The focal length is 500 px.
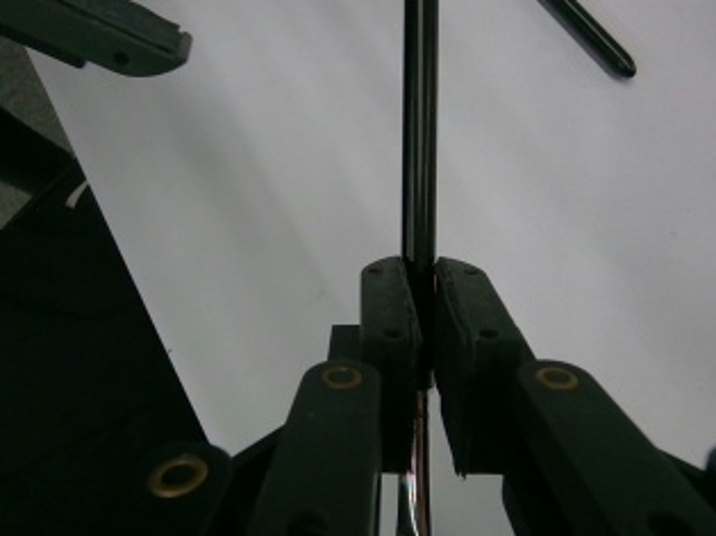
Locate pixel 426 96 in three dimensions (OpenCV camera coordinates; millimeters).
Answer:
(12, -30, 85)

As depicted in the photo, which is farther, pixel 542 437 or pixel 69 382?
pixel 69 382

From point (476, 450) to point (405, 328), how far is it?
0.87 inches

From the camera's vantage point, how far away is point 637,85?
179mm

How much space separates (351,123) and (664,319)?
0.141 m

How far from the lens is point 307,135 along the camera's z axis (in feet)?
0.698

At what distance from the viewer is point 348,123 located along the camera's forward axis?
20.8 cm

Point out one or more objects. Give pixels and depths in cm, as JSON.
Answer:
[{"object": "slim black rod", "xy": [419, 121], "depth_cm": 8.5}]

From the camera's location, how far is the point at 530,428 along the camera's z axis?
64 mm

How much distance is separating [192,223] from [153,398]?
9.8cm

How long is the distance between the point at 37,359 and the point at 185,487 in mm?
245

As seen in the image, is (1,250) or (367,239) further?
(1,250)

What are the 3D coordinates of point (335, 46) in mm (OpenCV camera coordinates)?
(-10, -96, 213)

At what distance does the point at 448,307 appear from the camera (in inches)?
3.31

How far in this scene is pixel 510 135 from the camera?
0.190 metres

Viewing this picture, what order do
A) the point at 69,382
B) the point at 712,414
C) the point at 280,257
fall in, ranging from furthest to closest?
the point at 69,382 > the point at 280,257 > the point at 712,414

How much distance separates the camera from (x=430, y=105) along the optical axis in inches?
3.35

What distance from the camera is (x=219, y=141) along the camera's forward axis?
8.81 inches
